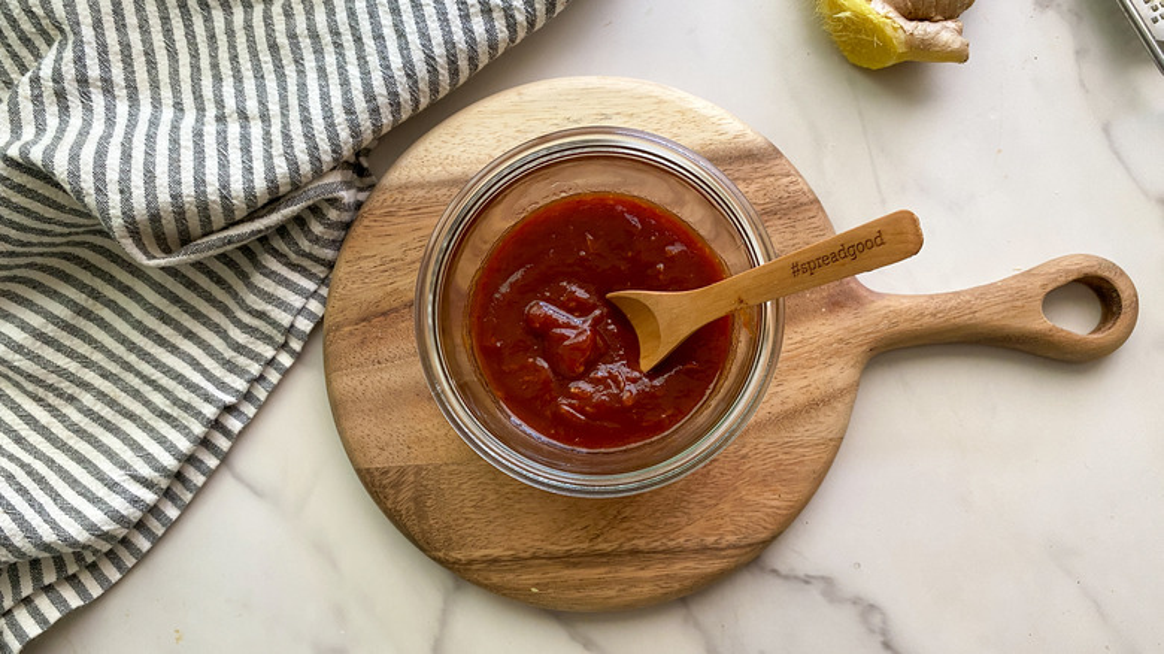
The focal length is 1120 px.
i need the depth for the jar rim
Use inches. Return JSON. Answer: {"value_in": 14.7}
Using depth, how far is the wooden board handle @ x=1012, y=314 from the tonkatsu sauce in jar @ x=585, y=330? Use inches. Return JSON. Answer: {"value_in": 6.2}
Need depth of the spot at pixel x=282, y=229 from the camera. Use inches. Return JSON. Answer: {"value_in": 15.9}
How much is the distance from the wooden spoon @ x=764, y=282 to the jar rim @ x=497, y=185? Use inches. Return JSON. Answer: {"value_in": 3.8}
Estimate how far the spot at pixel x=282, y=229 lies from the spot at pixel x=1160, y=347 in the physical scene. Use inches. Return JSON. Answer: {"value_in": 12.8}
